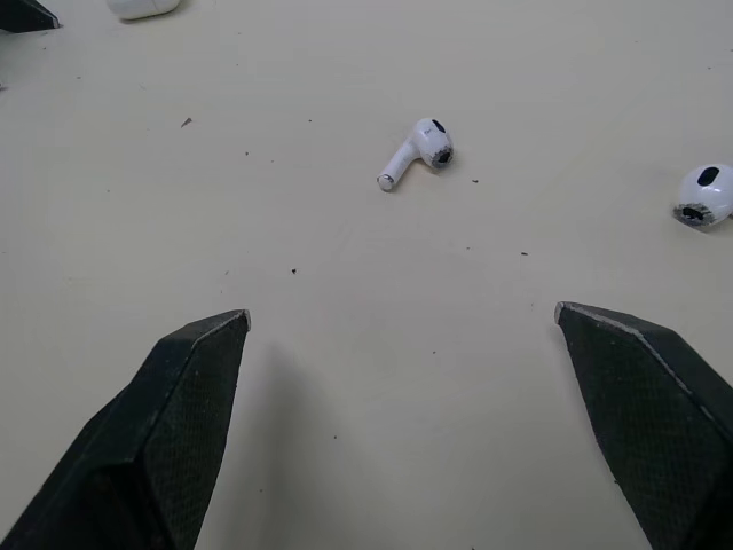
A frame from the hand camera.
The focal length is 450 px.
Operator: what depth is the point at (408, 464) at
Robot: 9.4cm
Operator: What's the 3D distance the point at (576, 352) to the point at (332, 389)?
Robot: 5.5cm
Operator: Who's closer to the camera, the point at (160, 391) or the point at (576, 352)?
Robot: the point at (160, 391)
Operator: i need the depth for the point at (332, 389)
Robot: 10.6cm
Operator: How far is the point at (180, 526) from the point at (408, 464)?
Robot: 4.6cm
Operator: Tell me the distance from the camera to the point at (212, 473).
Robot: 7.6cm
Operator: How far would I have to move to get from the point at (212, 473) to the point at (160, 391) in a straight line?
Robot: 2.1cm
